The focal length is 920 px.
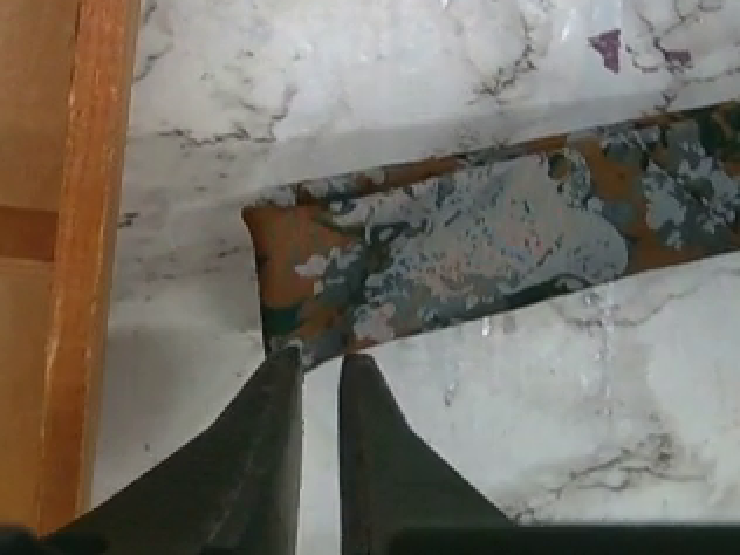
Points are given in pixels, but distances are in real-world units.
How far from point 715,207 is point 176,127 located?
116 millimetres

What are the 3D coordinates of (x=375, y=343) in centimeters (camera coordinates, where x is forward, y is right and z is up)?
(18.3, 0.1, -1.3)

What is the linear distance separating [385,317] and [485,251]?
24mm

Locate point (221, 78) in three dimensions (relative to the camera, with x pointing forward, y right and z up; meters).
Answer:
(0.184, -0.030, 0.040)

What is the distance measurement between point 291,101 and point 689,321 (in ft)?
0.351

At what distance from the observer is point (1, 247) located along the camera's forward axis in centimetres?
14.2

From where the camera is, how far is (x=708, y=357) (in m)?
0.221

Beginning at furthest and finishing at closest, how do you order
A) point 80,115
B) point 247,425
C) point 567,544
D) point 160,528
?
point 80,115 → point 247,425 → point 160,528 → point 567,544

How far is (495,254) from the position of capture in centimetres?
18.5

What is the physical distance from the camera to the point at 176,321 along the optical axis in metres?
0.192

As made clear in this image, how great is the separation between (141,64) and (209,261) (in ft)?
0.137

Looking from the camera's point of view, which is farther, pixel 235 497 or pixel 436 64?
pixel 436 64

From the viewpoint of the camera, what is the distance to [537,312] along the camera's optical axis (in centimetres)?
20.9

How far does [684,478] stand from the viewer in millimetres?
226

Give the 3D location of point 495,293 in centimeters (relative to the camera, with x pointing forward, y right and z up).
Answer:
(18.8, 2.5, -0.3)

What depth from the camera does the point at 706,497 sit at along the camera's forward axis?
22.8 cm

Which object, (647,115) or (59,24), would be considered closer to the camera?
(59,24)

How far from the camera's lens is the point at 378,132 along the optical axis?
0.633ft

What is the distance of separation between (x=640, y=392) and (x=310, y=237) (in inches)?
3.79

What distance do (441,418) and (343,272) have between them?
53 millimetres

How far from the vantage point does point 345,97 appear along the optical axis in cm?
19.0

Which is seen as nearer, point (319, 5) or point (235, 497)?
point (235, 497)

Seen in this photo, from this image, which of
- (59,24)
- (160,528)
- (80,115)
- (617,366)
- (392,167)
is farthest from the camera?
(617,366)
